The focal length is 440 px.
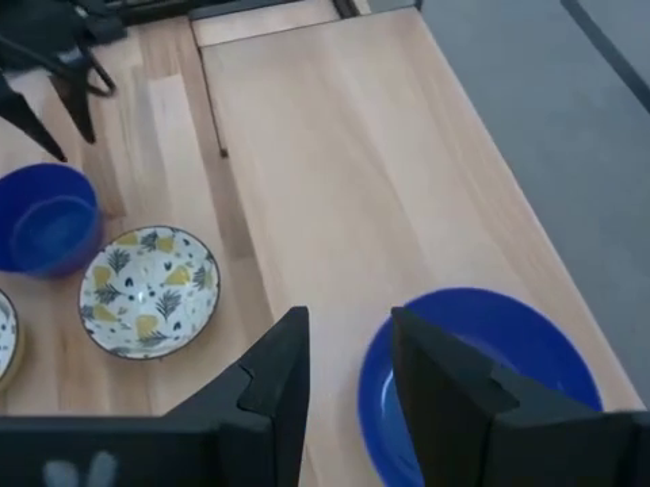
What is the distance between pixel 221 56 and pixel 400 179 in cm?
18.4

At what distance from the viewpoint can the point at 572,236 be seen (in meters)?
1.48

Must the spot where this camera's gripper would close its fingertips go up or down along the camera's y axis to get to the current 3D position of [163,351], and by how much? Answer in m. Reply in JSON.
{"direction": "down", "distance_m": 0.072}

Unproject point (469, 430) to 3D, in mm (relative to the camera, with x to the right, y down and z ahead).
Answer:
(21, 28, 66)

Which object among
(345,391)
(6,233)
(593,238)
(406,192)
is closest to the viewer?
(345,391)

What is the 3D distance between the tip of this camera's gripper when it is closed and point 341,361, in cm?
16.1

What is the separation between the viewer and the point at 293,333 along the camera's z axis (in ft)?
0.29

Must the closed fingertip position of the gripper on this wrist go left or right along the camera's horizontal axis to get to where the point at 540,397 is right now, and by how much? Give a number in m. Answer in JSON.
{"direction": "right", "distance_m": 0.025}

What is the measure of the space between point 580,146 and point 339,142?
1.62m

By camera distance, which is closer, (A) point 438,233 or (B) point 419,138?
(A) point 438,233

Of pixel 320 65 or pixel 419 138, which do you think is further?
pixel 320 65

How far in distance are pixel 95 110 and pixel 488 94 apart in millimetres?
1573

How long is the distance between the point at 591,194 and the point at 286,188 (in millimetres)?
1564

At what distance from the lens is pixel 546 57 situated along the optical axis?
1.83m

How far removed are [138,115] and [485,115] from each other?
146.5cm

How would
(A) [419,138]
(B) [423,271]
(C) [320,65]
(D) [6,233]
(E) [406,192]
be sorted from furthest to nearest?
1. (D) [6,233]
2. (C) [320,65]
3. (A) [419,138]
4. (E) [406,192]
5. (B) [423,271]

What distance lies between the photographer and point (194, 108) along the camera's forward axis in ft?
1.73

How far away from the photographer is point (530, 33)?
6.193 feet

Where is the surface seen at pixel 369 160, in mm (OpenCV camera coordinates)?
(32, -62, 327)

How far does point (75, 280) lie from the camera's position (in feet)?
1.41

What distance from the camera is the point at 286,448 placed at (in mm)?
68

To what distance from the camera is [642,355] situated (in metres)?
1.31

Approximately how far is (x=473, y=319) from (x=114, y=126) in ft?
1.51

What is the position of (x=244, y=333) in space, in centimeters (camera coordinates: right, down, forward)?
(-7.7, 8.5, 41.5)

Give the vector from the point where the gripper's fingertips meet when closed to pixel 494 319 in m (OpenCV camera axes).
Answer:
(0.086, 0.023, 0.132)

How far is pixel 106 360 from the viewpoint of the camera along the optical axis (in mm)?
398

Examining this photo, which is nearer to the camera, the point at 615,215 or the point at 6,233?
the point at 6,233
